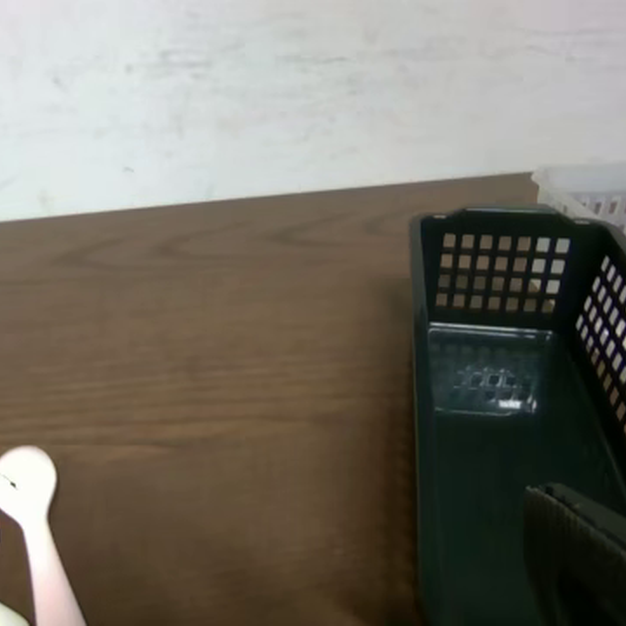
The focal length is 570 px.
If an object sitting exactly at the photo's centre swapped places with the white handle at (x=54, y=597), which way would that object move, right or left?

Left.

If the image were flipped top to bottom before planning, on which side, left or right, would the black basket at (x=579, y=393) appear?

Right.

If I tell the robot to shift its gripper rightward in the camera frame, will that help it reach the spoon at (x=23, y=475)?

No.

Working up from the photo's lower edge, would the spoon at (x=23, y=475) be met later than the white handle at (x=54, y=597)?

Yes.

